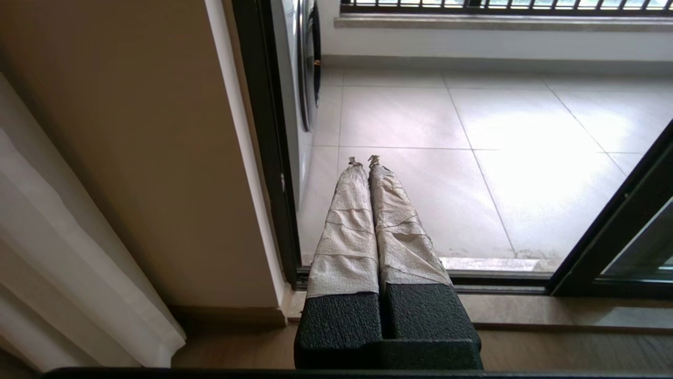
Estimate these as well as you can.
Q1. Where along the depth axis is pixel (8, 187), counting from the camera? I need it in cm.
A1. 48.4 cm

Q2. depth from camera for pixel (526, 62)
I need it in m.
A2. 2.112 m

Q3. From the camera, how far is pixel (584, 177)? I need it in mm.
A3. 1435 mm

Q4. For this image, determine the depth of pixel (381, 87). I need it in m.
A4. 1.930 m

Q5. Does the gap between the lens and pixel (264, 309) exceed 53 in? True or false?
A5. false

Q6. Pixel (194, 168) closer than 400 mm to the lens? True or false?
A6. false

